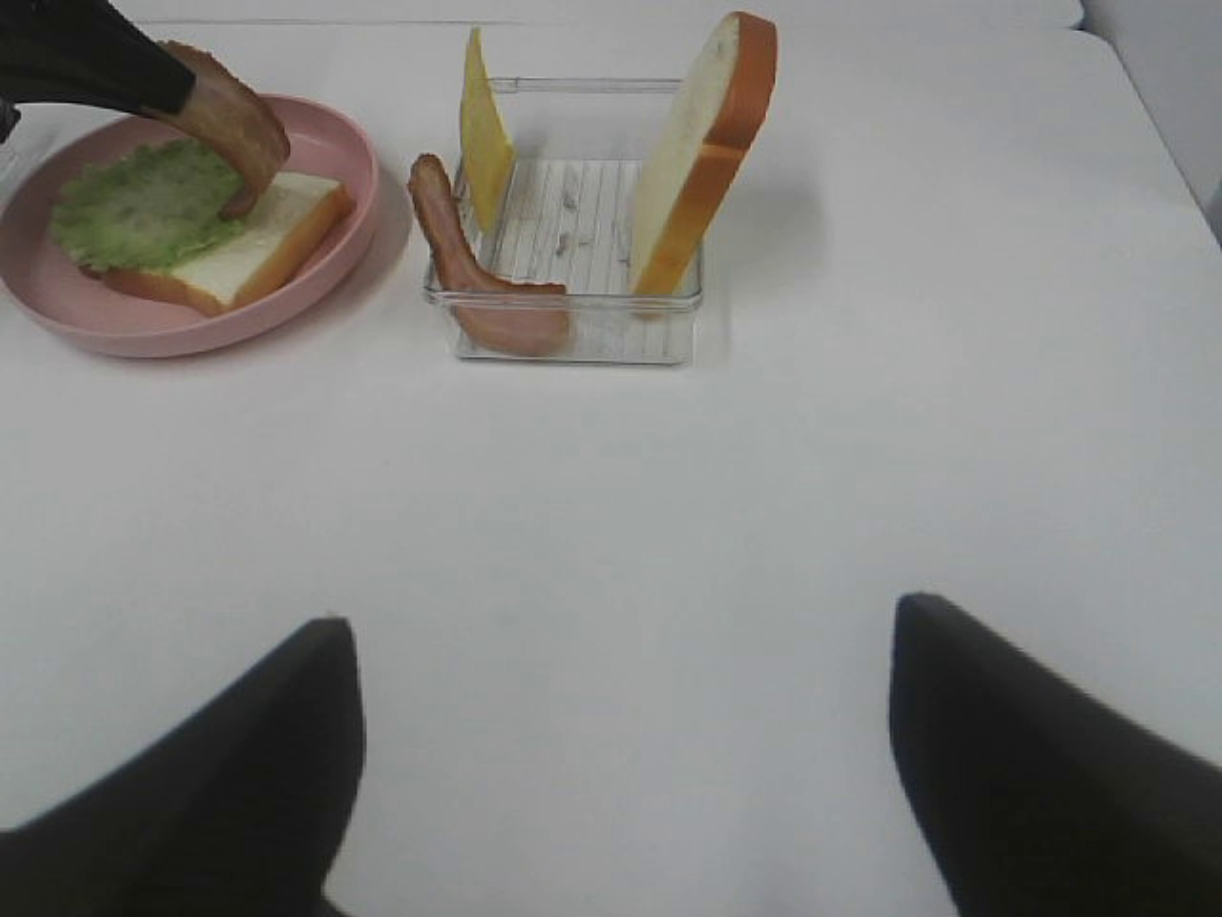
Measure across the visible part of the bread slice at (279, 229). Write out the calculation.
Actual size ≈ 11.6 cm
Opposite edges: (157, 299), (346, 192)
Apparent size = √((346 − 157)² + (299 − 192)²) = 217 px
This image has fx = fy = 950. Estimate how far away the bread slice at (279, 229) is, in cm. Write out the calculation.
Distance = focal length × actual size / apparent size = 950 × 11.6 / 217 = 50.8 cm
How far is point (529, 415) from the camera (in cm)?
45.8
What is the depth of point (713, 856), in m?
0.329
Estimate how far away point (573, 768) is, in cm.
35.0
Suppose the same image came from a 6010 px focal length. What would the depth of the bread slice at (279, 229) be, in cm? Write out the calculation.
Distance = focal length × actual size / apparent size = 6010 × 11.6 / 217 = 321.3 cm
